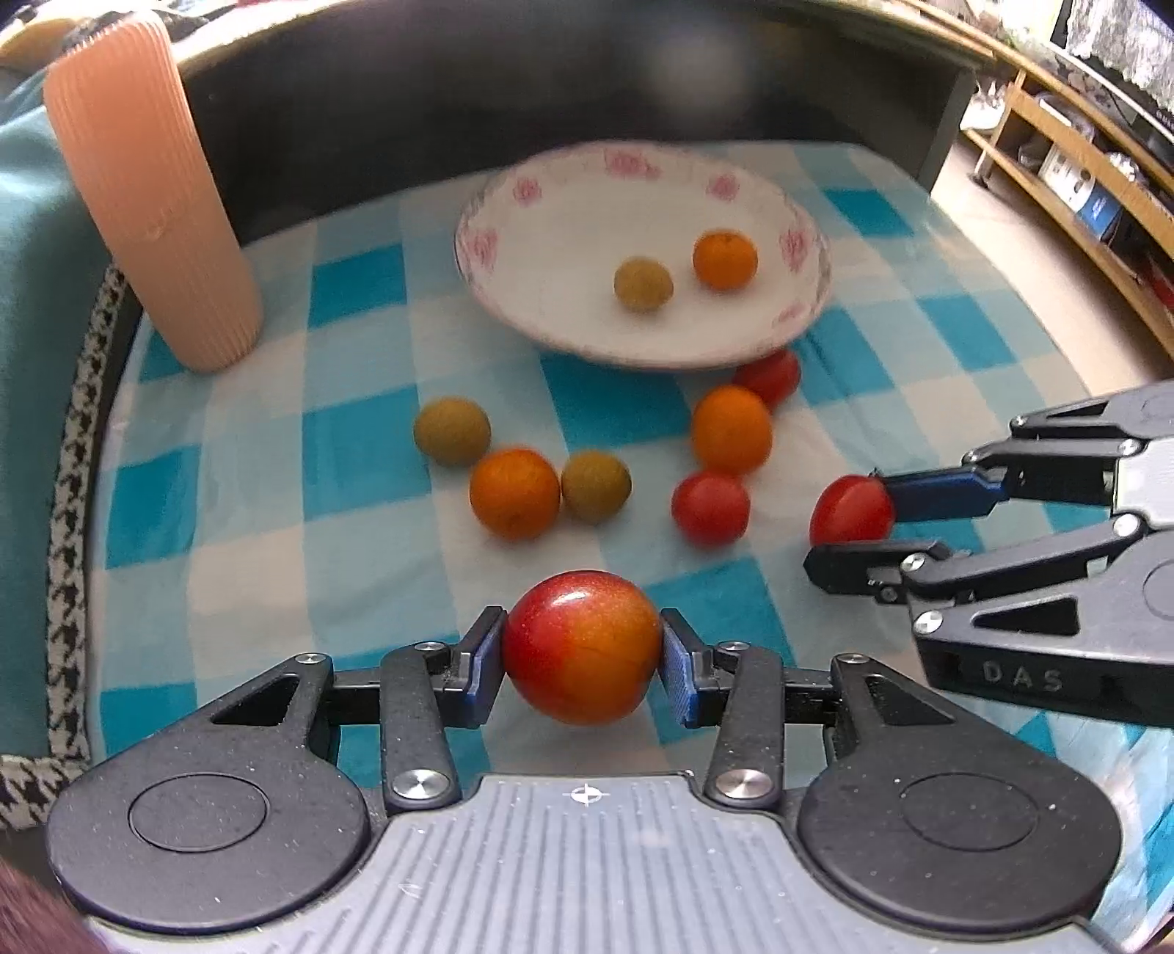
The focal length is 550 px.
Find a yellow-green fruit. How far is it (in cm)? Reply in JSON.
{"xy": [450, 428], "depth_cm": 20.1}
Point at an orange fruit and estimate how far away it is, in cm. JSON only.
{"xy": [515, 494], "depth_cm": 18.6}
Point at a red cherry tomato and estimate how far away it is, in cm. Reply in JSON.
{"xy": [711, 505], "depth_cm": 19.0}
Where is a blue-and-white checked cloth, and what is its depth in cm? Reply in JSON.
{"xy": [271, 518], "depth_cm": 20.2}
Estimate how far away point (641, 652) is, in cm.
12.7
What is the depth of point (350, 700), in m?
0.094
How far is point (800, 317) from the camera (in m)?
0.216
